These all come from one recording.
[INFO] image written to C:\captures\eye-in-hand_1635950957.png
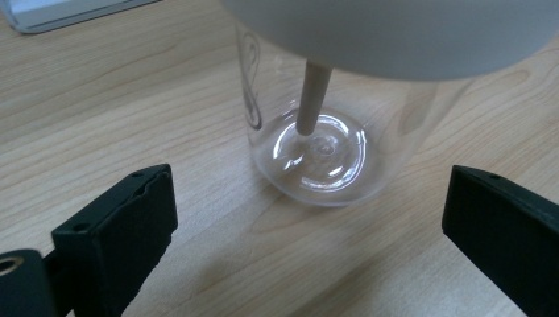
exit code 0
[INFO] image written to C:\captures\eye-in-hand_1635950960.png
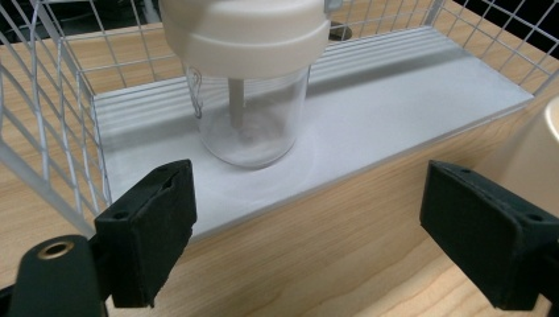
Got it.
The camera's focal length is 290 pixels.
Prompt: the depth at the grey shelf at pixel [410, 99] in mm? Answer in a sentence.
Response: The range from the camera to the grey shelf at pixel [410, 99] is 268 mm.

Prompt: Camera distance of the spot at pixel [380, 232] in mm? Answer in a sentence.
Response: The estimated depth of the spot at pixel [380, 232] from the camera is 200 mm.

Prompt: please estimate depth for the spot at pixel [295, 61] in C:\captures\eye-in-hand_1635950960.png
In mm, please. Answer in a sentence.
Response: The distance between the camera and the spot at pixel [295, 61] in C:\captures\eye-in-hand_1635950960.png comes out to 128 mm.

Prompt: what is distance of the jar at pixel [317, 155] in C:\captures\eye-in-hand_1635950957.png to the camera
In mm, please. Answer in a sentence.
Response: The jar at pixel [317, 155] in C:\captures\eye-in-hand_1635950957.png is at a depth of 146 mm.

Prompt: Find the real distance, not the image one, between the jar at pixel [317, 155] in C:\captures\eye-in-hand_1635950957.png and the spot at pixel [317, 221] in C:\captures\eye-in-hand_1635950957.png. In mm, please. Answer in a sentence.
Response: The estimated distance from the spot at pixel [317, 221] in C:\captures\eye-in-hand_1635950957.png to the jar at pixel [317, 155] in C:\captures\eye-in-hand_1635950957.png is 35 mm.

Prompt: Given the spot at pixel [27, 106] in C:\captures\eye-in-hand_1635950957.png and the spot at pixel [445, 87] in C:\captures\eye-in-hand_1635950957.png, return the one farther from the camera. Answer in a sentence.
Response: Of the spot at pixel [27, 106] in C:\captures\eye-in-hand_1635950957.png and the spot at pixel [445, 87] in C:\captures\eye-in-hand_1635950957.png, the one farther from the camera is the spot at pixel [445, 87] in C:\captures\eye-in-hand_1635950957.png.

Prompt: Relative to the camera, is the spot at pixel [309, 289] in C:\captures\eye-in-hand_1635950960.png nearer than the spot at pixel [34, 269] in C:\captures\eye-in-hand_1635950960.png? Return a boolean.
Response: False

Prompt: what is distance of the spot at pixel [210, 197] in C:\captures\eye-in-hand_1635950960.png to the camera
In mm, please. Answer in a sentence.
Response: The camera sees the spot at pixel [210, 197] in C:\captures\eye-in-hand_1635950960.png at a depth of 187 mm.

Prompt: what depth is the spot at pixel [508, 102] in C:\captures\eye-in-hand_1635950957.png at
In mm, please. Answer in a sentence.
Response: Along the camera's viewing axis, the spot at pixel [508, 102] in C:\captures\eye-in-hand_1635950957.png is 172 mm out.

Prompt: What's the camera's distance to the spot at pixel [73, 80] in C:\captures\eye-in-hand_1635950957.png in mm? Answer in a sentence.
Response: The image puts the spot at pixel [73, 80] in C:\captures\eye-in-hand_1635950957.png at a depth of 163 mm.

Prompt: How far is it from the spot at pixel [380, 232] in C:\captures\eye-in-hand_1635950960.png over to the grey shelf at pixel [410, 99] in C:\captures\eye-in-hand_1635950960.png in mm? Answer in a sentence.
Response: The distance of the spot at pixel [380, 232] in C:\captures\eye-in-hand_1635950960.png from the grey shelf at pixel [410, 99] in C:\captures\eye-in-hand_1635950960.png is about 138 mm.

